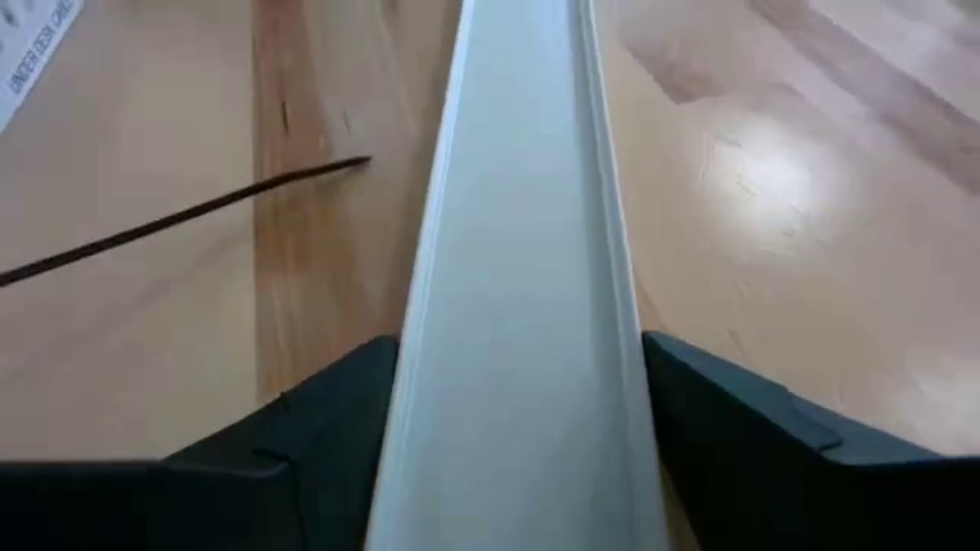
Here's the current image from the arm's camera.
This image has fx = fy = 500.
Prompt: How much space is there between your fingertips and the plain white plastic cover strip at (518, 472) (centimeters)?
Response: 2.4 centimeters

